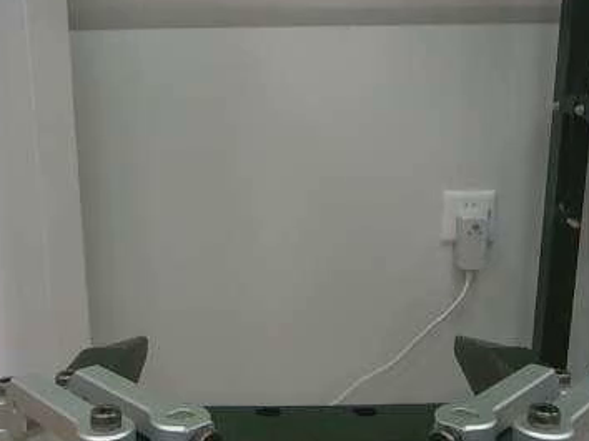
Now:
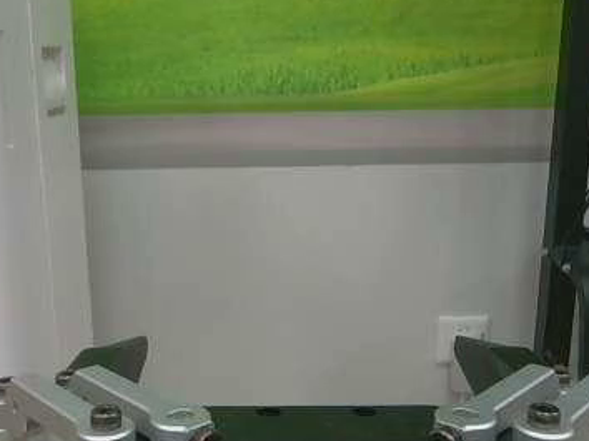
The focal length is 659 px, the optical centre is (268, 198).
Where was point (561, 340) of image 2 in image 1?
[573, 197]
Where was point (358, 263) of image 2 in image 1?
[359, 133]
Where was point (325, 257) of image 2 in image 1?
[324, 125]
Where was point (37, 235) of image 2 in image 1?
[15, 11]
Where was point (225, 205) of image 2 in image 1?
[220, 69]
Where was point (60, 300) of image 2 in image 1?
[42, 105]
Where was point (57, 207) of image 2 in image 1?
[39, 3]
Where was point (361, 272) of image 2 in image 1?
[363, 142]
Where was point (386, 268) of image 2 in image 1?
[389, 138]
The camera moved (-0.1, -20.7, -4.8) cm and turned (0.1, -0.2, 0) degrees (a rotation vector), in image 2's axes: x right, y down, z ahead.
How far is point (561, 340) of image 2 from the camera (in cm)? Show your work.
Match in image 1: (573, 197)
Lens distortion: small
Corrected for the turn = (573, 197) rotated by (-0.1, 0.2, 0) degrees = (576, 198)
Shift in y = 198 - 340 = -142 px
Pixels from centre = 198 - 198 = 0 px
Depth = (focal length · move down - pixels from centre · move ahead) / shift = (659 · (-20.7) - 0 · (-4.8)) / (-142) = (-13641.3 - 0) / (-142) = -13641.3 / (-142) = 96.1 cm
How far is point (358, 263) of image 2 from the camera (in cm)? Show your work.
Match in image 1: (359, 133)
Lens distortion: small
Corrected for the turn = (359, 133) rotated by (-0.1, 0.2, 0) degrees = (361, 134)
Shift in y = 134 - 263 = -129 px
Pixels from centre = 134 - 198 = -64 px
Depth = (focal length · move down - pixels from centre · move ahead) / shift = (659 · (-20.7) - (-64) · (-4.8)) / (-129) = (-13641.3 - 307.2) / (-129) = -13948.5 / (-129) = 108.1 cm
